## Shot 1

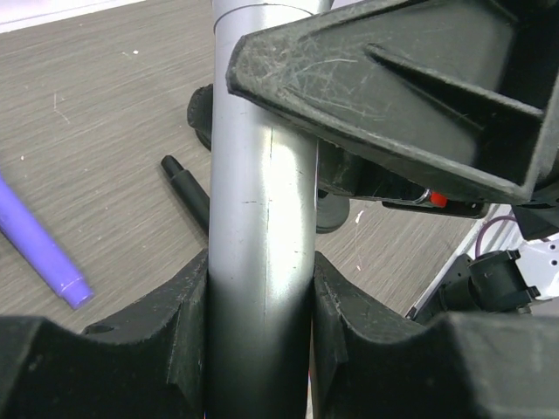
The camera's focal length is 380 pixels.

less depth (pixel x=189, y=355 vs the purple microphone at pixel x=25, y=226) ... Pixel x=189, y=355.
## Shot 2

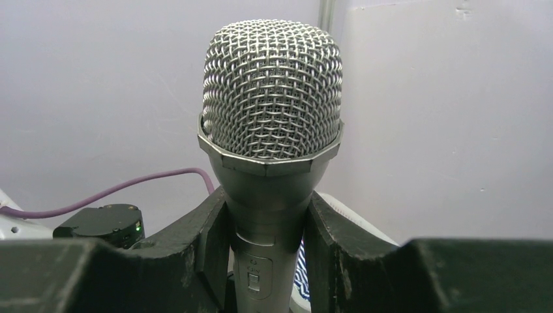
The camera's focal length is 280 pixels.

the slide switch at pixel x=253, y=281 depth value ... 13 centimeters.
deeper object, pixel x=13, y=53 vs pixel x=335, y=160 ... Pixel x=335, y=160.
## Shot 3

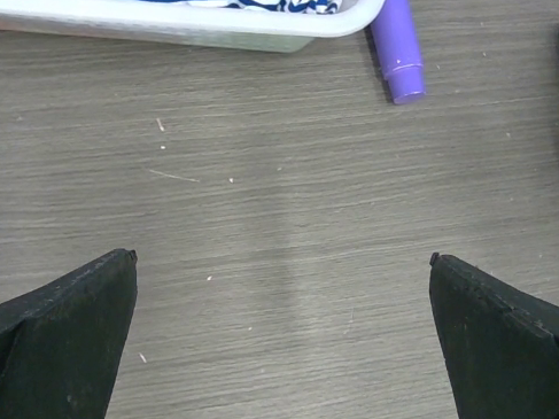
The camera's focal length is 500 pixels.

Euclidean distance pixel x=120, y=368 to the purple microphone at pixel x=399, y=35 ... 31 centimeters.
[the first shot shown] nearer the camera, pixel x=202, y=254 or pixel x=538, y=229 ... Pixel x=202, y=254.
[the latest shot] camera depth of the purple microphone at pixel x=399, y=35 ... 37 centimeters.
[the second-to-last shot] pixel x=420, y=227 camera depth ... 66 centimeters.
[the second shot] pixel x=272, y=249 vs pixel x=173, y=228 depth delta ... 3 centimeters.
